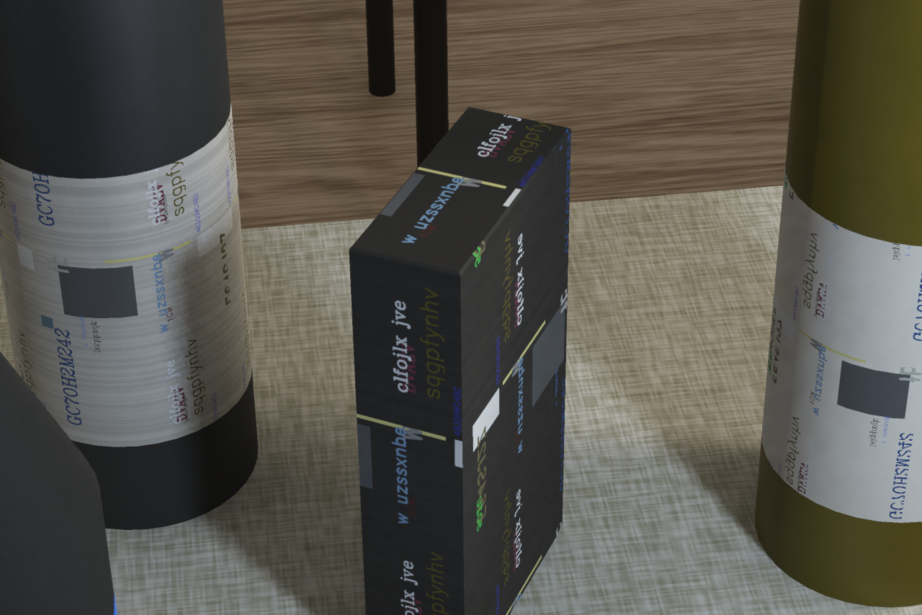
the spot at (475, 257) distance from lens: 0.67 m.
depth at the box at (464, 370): 0.69 m.
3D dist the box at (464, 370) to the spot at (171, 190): 0.14 m.
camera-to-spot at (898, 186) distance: 0.70 m.
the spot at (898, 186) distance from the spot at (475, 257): 0.14 m.
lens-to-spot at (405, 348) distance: 0.69 m.
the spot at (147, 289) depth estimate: 0.78 m.
